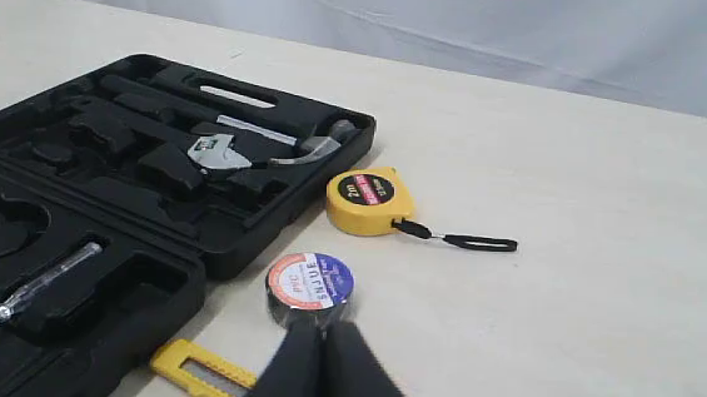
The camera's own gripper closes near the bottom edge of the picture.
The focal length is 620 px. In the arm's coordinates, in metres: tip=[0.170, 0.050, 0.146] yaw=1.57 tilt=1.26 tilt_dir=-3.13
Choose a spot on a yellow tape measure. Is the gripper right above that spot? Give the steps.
Yellow tape measure: pixel (366, 199)
Where the gripper would land: below the picture
Gap right in the picture ≈ 0.044 m
Gap up in the picture ≈ 0.282 m
Picture right, in the arm's axes = (cos(yaw), sin(yaw)) = (cos(1.57), sin(1.57)) = (0.001, 1.000)
Picture up, in the arm's axes = (-sin(yaw), cos(yaw)) = (-1.000, 0.001)
Move = gap right · picture right + gap up · picture up = 0.044 · (0.001, 1.000) + 0.282 · (-1.000, 0.001) = (-0.282, 0.044) m
New position = tip + move = (0.170, 0.050) + (-0.282, 0.044) = (-0.112, 0.094) m
Length of the move = √((-0.282)² + 0.044²) = 0.285 m
Lined up (within 0.02 m)? 0.285 ≥ 0.02, so no
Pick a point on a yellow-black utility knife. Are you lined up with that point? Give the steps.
Yellow-black utility knife: pixel (203, 370)
Where the gripper would land: below the picture
Gap right in the picture ≈ -0.056 m
Gap up in the picture ≈ 0.140 m
Picture right, in the arm's axes = (cos(yaw), sin(yaw)) = (cos(1.57), sin(1.57)) = (0.001, 1.000)
Picture up, in the arm's axes = (-sin(yaw), cos(yaw)) = (-1.000, 0.001)
Move = gap right · picture right + gap up · picture up = -0.056 · (0.001, 1.000) + 0.140 · (-1.000, 0.001) = (-0.140, -0.056) m
New position = tip + move = (0.170, 0.050) + (-0.140, -0.056) = (0.030, -0.006) m
Length of the move = √((-0.140)² + (-0.056)²) = 0.151 m
Lined up (within 0.02 m)? 0.151 ≥ 0.02, so no
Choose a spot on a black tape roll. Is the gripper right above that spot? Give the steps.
Black tape roll: pixel (309, 286)
Where the gripper would land: below the picture
Gap right in the picture ≈ 0.002 m
Gap up in the picture ≈ 0.190 m
Picture right, in the arm's axes = (cos(yaw), sin(yaw)) = (cos(1.57), sin(1.57)) = (0.001, 1.000)
Picture up, in the arm's axes = (-sin(yaw), cos(yaw)) = (-1.000, 0.001)
Move = gap right · picture right + gap up · picture up = 0.002 · (0.001, 1.000) + 0.190 · (-1.000, 0.001) = (-0.190, 0.002) m
New position = tip + move = (0.170, 0.050) + (-0.190, 0.002) = (-0.020, 0.052) m
Length of the move = √((-0.190)² + 0.002²) = 0.190 m
Lined up (within 0.02 m)? 0.190 ≥ 0.02, so no
